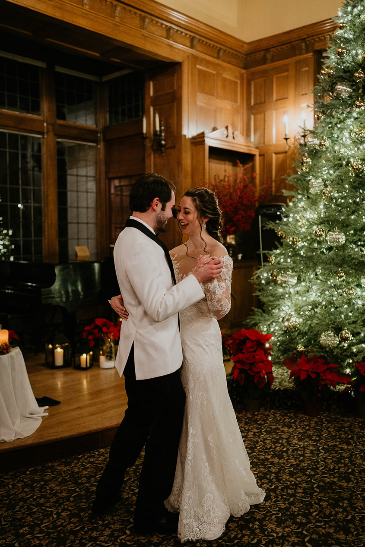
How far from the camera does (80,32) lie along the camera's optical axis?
5188 mm

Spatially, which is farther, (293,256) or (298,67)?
(298,67)

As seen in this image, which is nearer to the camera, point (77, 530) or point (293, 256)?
point (77, 530)

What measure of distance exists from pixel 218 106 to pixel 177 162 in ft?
3.73

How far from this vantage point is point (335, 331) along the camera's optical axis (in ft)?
13.9

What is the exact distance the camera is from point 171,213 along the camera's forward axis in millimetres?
2318

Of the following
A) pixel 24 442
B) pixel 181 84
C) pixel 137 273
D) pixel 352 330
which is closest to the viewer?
pixel 137 273

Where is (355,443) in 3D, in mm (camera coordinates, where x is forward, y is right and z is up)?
(3346, 1223, -1199)

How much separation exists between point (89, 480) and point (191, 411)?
99cm

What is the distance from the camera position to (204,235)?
246 centimetres

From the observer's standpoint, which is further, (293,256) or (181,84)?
(181,84)

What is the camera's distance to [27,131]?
6.79 metres

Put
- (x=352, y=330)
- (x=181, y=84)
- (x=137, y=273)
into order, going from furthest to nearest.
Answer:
1. (x=181, y=84)
2. (x=352, y=330)
3. (x=137, y=273)

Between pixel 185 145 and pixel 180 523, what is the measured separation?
4967mm

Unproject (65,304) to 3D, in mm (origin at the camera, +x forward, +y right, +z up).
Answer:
(5129, -1272, -332)

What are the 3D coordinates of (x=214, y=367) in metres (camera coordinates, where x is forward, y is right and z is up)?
(2.38, 0.16, -0.47)

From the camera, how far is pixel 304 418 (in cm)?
382

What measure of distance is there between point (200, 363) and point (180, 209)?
788 mm

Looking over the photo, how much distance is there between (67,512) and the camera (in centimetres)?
251

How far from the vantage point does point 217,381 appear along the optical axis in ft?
7.79

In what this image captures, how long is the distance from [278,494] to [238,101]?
5.82 meters

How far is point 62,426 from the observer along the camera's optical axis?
333cm

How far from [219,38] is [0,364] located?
17.6 ft
